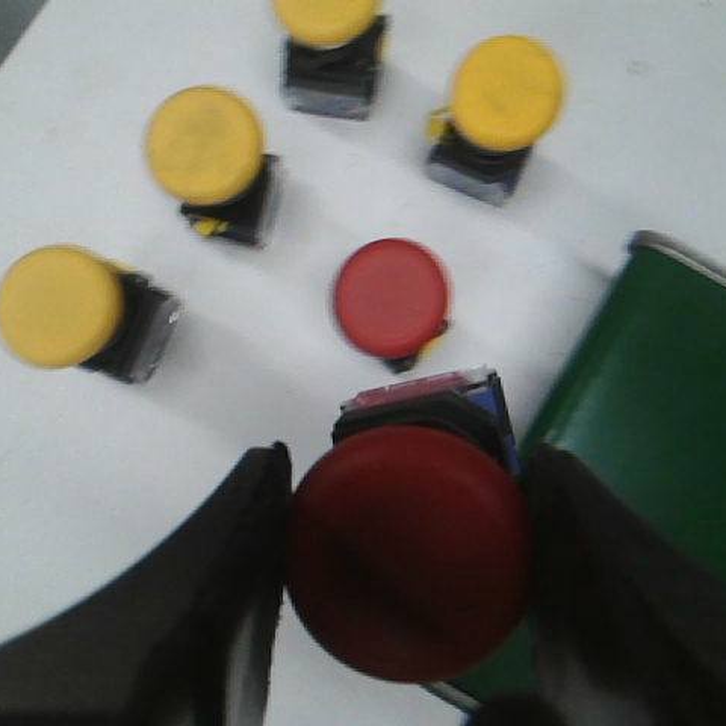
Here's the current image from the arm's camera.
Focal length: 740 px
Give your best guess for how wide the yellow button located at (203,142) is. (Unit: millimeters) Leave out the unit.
37
